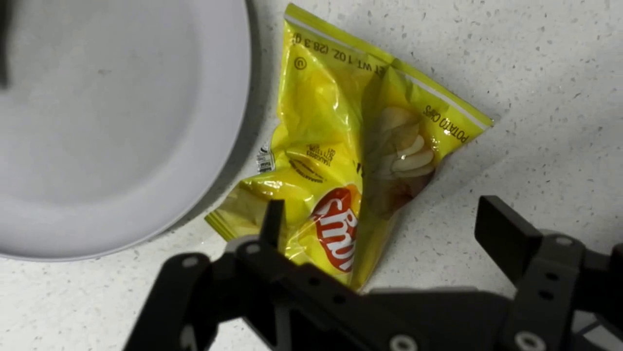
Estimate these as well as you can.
The Euclidean distance from the surface at [127, 177] to the surface at [248, 140] measures 82 mm.
The surface at [169, 79] has a depth from the camera of 216 mm.
Looking through the camera, the surface at [574, 137] is about 238 mm away.
